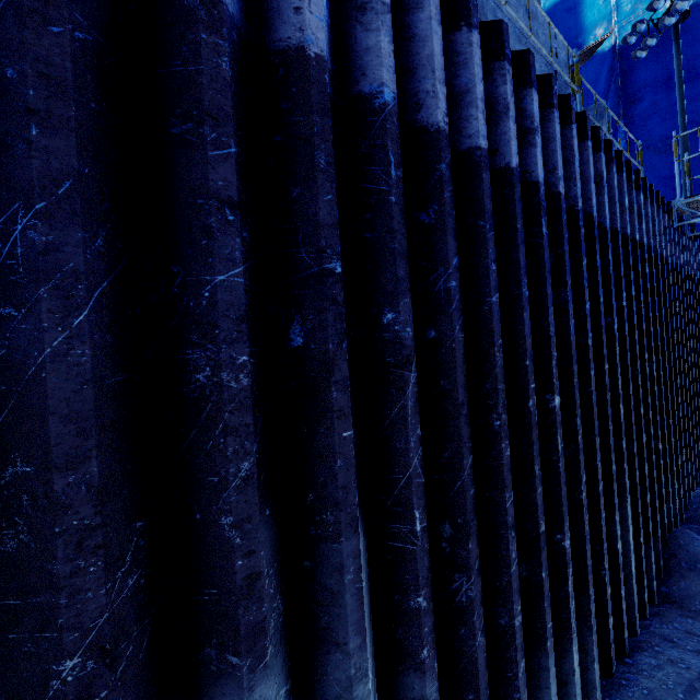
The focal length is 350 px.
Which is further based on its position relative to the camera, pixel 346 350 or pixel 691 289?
pixel 691 289

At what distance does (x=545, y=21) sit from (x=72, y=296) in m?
7.60

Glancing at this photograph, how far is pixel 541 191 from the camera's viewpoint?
3.24m

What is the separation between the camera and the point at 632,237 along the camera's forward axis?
214 inches

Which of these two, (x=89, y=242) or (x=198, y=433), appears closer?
(x=89, y=242)

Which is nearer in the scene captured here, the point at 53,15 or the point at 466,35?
the point at 53,15

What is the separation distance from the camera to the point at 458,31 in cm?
260

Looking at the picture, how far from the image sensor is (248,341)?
55.1 inches

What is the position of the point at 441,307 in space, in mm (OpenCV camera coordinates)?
(592, -273, 2270)

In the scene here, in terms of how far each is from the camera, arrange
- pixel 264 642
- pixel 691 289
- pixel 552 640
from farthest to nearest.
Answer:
pixel 691 289
pixel 552 640
pixel 264 642

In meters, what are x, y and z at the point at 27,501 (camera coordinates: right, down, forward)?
(-0.92, 0.43, 1.00)

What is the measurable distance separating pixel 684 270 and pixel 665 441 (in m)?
4.78

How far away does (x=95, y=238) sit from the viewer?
3.66ft

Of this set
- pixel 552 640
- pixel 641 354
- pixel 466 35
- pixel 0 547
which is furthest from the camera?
pixel 641 354

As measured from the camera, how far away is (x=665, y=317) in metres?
6.69

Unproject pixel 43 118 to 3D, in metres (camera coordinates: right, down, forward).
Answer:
(-0.90, -0.68, 1.02)

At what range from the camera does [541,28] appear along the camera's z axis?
530 cm

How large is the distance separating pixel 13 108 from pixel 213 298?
0.74 m

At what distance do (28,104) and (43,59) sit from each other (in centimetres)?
15

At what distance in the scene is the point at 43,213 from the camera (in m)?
1.01

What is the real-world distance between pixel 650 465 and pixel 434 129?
608 cm

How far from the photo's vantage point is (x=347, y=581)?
5.35 feet

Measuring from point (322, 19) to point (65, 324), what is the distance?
5.95ft
